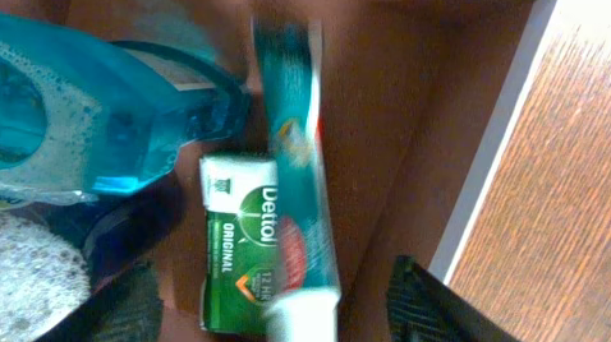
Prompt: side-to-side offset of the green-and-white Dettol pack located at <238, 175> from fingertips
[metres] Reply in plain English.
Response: To be in line with the green-and-white Dettol pack located at <238, 175>, the fingertips should slide 0.017 metres left.

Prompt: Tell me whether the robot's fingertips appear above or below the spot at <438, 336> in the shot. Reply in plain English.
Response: The robot's fingertips appear above the spot at <438, 336> in the shot.

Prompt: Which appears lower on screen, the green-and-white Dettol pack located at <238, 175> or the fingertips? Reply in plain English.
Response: In the picture, the fingertips appear lower than the green-and-white Dettol pack located at <238, 175>.

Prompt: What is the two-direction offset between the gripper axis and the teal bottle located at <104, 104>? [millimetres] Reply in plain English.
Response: The alignment correction needed for the teal bottle located at <104, 104> in the gripper's frame is 34 millimetres left and 41 millimetres up.

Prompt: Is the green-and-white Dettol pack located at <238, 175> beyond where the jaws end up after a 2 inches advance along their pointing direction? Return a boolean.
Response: True

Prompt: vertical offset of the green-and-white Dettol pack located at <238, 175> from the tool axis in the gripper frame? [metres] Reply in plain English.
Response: The up/down offset of the green-and-white Dettol pack located at <238, 175> from the tool axis, in the gripper's own frame, is 0.027 metres down.

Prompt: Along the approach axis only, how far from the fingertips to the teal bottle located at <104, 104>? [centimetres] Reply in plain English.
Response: The approach depth from the fingertips to the teal bottle located at <104, 104> is about 0.6 centimetres.

